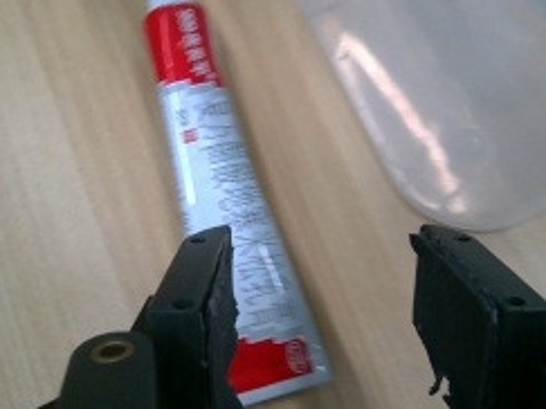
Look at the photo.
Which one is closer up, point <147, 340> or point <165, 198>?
Point <147, 340>
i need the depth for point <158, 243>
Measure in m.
Approx. 0.149 m
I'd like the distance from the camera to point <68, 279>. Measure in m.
Approx. 0.146 m
